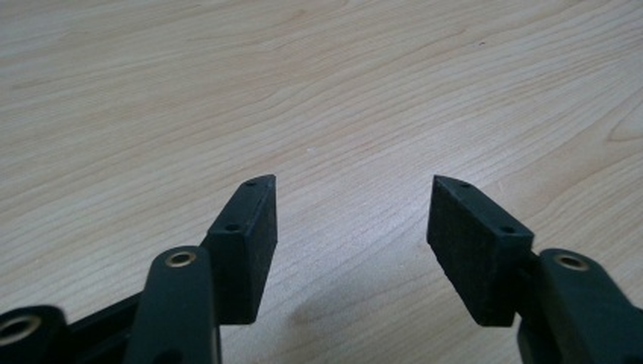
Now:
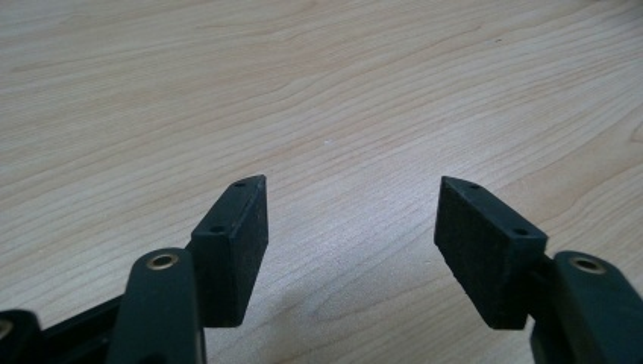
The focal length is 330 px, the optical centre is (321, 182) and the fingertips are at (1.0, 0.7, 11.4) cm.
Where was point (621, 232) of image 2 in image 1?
[592, 231]
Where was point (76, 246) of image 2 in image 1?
[70, 255]
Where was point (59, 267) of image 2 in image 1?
[54, 276]
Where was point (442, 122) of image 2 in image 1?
[422, 126]
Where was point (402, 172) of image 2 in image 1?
[381, 177]
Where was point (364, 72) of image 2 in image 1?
[348, 79]
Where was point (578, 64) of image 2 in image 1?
[560, 65]
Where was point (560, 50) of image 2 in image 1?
[543, 51]
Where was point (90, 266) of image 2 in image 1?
[83, 274]
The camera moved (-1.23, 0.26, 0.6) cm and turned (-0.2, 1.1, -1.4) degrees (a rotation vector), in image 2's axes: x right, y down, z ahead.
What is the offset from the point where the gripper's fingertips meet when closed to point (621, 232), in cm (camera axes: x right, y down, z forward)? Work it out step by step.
In image 1: (592, 231)
Lens distortion: small
With the camera's turn undone = (592, 231) rotated by (0.2, -1.1, 1.4) degrees = (580, 236)
Disparity in x = 580 − 621 = -41 px
Pixels from centre = 580 − 321 = 259 px
Depth = (focal length × move right − pixels from centre × move ahead) ÷ disparity = (330 × (-1.23) − 259 × 0.6) ÷ (-41) = (-405.9 − 155.4) ÷ (-41) = -561.3 ÷ (-41) = 13.7 cm
Right of the camera = (x − centre x) × depth ÷ focal length = (621 − 321) × 13.7 ÷ 330 = 12.5 cm
Down from the camera = (y − centre y) × depth ÷ focal length = (232 − 182) × 13.7 ÷ 330 = 2.1 cm
From the fingertips = (right, down, depth) − fingertips = (12.5, 2.1, 13.7) − (1.0, 0.7, 11.4) = (11.5, 1.4, 2.3) cm
If I closed now, would that point be between the fingertips? no
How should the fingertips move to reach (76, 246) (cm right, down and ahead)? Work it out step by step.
In image 1: (70, 255)
Lens distortion: small
With the camera's turn undone = (70, 255) rotated by (0.2, -1.1, 1.4) degrees = (58, 249)
Disparity in x = 58 − 76 = -18 px
Pixels from centre = 58 − 321 = -263 px
Depth = (focal length × move right − pixels from centre × move ahead) ÷ disparity = (330 × (-1.23) − (-263) × 0.6) ÷ (-18) = (-405.9 − (-157.8)) ÷ (-18) = -248.1 ÷ (-18) = 13.8 cm
Right of the camera ≈ -10.4 cm
Down from the camera ≈ 2.7 cm
From the fingertips = (right, down, depth) − fingertips = (-10.4, 2.7, 13.8) − (1.0, 0.7, 11.4) = (-11.4, 2.0, 2.4) cm
If I closed now, would that point be between the fingertips? no
